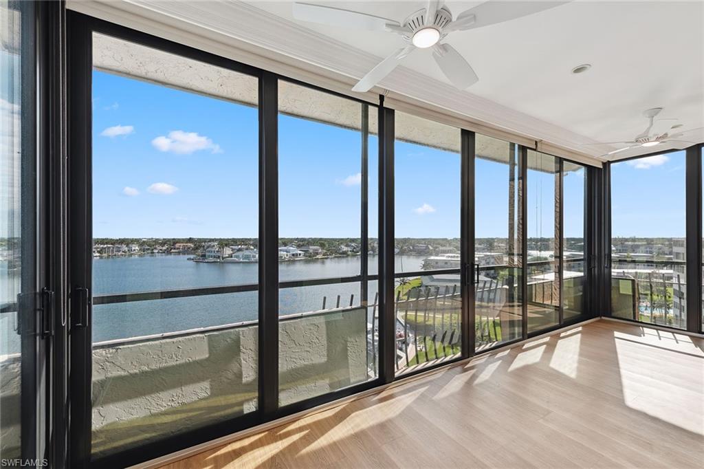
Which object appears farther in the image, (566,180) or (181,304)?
(566,180)

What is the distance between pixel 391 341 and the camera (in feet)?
9.22

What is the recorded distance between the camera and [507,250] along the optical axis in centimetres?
382

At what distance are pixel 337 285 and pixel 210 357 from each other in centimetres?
101

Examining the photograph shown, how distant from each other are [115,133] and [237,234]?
2.90 feet

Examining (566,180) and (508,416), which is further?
(566,180)

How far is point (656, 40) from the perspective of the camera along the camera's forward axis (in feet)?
7.02

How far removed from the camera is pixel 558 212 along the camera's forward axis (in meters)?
4.48

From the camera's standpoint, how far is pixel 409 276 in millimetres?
3004

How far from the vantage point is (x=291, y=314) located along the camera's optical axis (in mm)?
2375

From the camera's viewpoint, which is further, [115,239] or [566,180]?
[566,180]

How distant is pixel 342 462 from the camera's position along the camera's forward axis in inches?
73.9

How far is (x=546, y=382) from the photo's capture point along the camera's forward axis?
286 centimetres

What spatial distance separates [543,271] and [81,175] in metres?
4.88

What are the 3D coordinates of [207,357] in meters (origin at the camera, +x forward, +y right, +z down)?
(2.08, -0.93, 0.80)

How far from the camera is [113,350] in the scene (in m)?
1.81

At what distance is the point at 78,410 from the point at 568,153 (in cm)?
556

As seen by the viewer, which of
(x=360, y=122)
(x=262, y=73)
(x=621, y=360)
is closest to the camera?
(x=262, y=73)

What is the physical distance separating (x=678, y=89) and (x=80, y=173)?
180 inches

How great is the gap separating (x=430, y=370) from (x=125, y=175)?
288cm

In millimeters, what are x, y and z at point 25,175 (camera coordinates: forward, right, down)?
(1265, -1278, -230)

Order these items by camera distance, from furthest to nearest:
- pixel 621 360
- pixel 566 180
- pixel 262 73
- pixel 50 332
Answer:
pixel 566 180
pixel 621 360
pixel 262 73
pixel 50 332

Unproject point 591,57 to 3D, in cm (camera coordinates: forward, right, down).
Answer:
(236, 175, -129)
